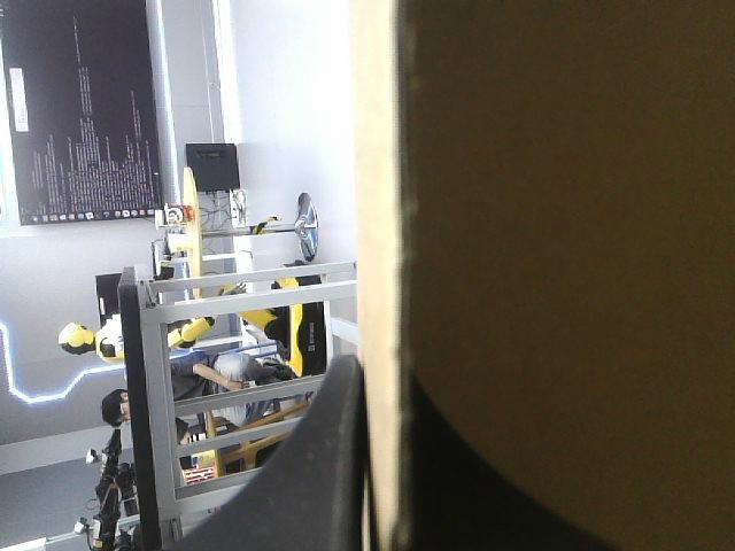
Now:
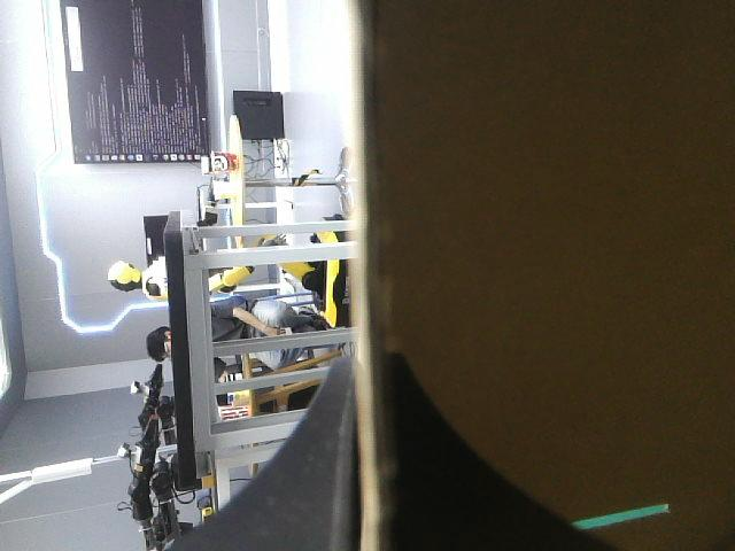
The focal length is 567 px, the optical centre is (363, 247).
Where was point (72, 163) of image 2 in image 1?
[19, 225]
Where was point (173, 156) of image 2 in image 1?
[126, 212]
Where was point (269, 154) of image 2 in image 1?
[225, 205]
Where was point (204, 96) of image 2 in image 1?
[156, 151]
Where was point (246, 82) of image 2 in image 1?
[198, 135]
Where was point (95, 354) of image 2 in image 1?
[47, 425]
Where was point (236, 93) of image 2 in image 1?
[188, 146]
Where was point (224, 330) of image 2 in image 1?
[184, 388]
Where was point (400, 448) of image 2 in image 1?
on the gripper
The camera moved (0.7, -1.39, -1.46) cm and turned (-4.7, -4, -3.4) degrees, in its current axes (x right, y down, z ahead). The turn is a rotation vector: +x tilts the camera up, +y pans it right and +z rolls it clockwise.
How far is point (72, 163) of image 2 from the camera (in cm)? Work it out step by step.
Same point in image 1: (19, 225)
Lens distortion: small
Corrected for the turn = (19, 225) rotated by (4.7, 4, 3.4) degrees = (72, 161)
Parallax in y = 161 - 163 = -2 px, too small to triangulate
Depth ~ 474.1 cm
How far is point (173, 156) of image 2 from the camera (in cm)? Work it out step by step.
Same point in image 1: (126, 212)
Lens distortion: small
Corrected for the turn = (126, 212) rotated by (4.7, 4, 3.4) degrees = (173, 154)
Parallax in y = 154 - 156 = -2 px, too small to triangulate
Depth ~ 495.0 cm
